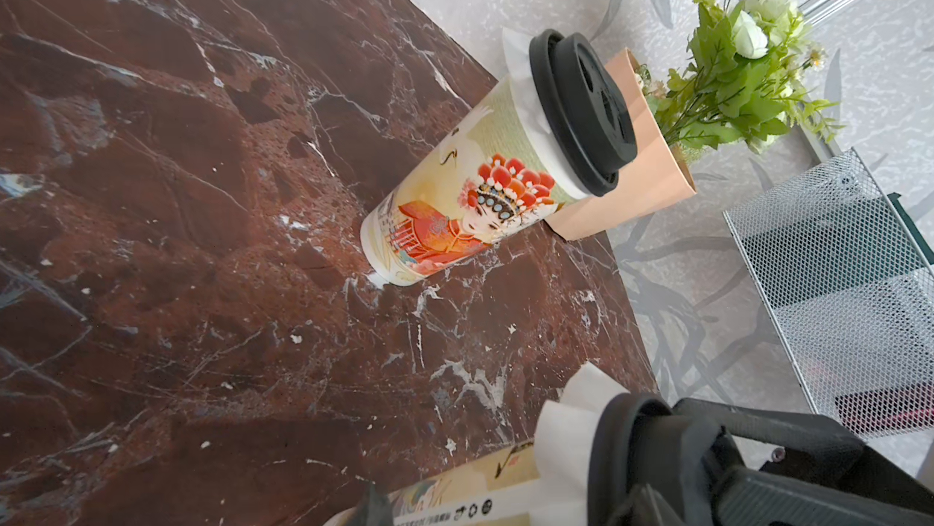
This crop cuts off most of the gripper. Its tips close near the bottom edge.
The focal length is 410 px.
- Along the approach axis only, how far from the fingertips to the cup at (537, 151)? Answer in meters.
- ~0.156 m
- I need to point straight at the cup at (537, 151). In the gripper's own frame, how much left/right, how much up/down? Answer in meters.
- 0.015 m right; 0.050 m up
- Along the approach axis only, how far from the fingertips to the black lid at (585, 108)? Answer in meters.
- ~0.151 m
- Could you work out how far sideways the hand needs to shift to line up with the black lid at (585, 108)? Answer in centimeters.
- 3.8 cm right
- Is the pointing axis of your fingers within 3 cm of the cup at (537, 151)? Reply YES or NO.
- NO
